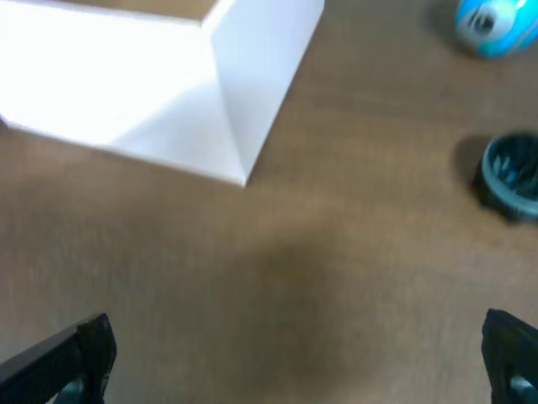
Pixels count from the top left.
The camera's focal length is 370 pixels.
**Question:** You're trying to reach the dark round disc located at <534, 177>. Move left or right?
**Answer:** right

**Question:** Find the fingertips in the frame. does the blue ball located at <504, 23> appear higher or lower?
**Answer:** higher

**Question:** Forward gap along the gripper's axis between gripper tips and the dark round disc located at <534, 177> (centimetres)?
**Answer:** 10.8 cm

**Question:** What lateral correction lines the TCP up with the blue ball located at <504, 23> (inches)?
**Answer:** 5.5 in to the right

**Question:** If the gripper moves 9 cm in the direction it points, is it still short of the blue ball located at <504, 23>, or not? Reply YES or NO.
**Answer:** YES

